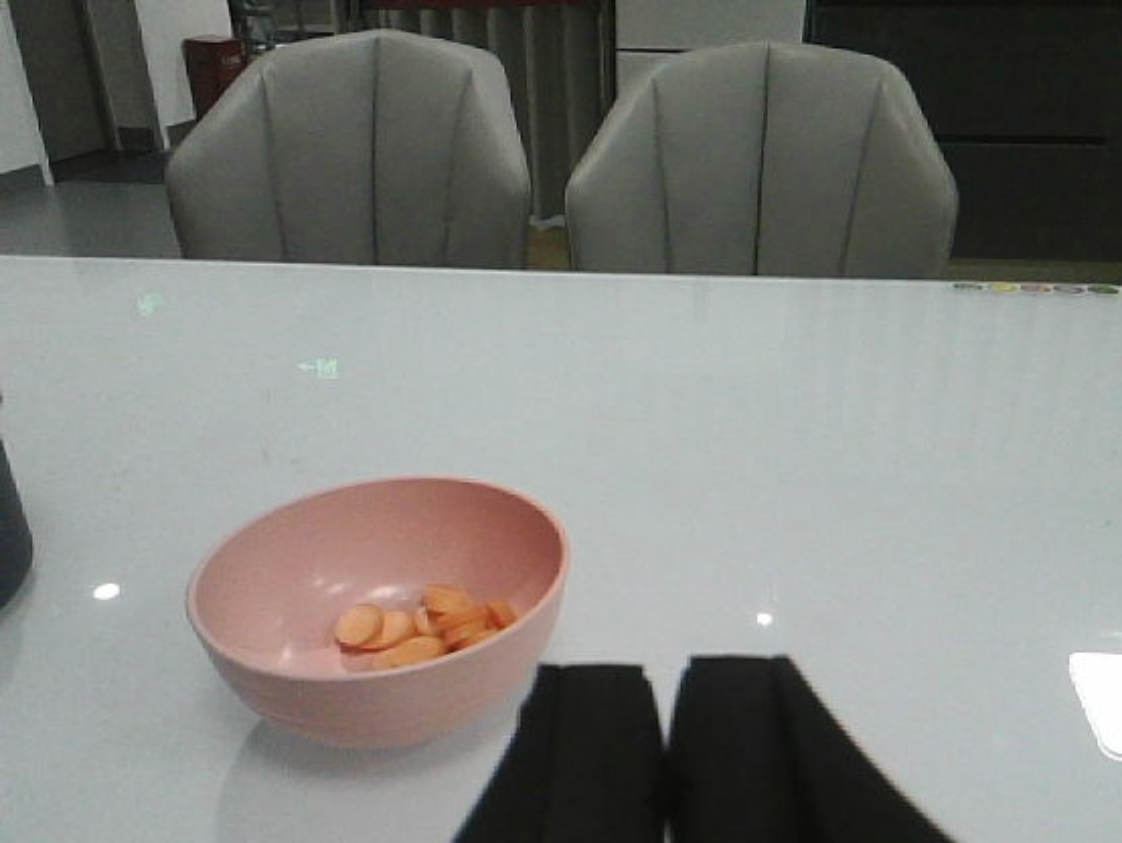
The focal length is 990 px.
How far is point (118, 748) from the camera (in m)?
0.364
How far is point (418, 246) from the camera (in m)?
1.384
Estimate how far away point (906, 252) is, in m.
1.212
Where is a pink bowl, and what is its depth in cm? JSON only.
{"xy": [375, 542], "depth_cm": 42.4}
